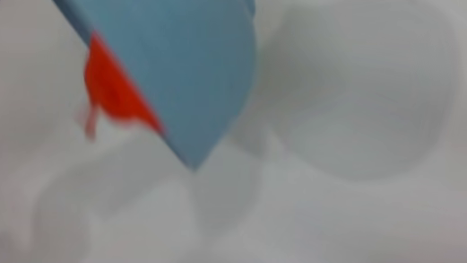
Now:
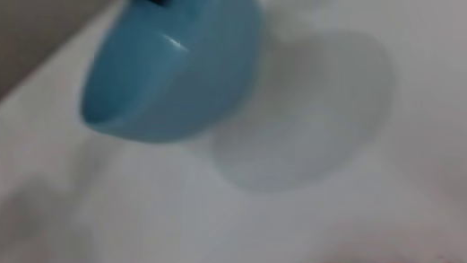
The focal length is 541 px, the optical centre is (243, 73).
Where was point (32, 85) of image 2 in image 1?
out of view
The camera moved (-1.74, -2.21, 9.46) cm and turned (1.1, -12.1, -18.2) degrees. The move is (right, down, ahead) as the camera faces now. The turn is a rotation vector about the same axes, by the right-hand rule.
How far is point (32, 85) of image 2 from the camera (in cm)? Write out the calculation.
In image 1: out of view, so can't triangulate
Depth ≈ 67.5 cm
